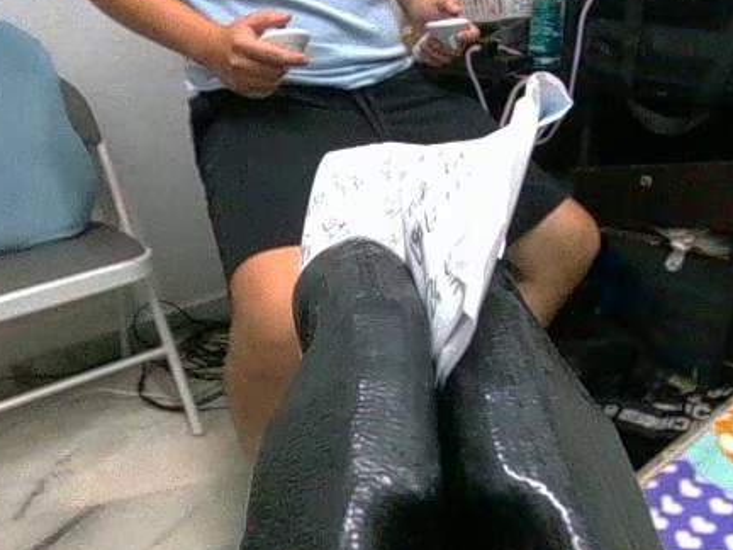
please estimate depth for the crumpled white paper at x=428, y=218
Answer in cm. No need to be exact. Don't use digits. Nine centimetres.
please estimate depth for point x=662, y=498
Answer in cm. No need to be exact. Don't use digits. Fifty-nine centimetres.
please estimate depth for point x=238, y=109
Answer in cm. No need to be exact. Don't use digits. Ninety-one centimetres.
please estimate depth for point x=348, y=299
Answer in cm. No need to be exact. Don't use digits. Seven centimetres.
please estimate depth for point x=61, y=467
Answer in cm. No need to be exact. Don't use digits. One hundred thirty centimetres.
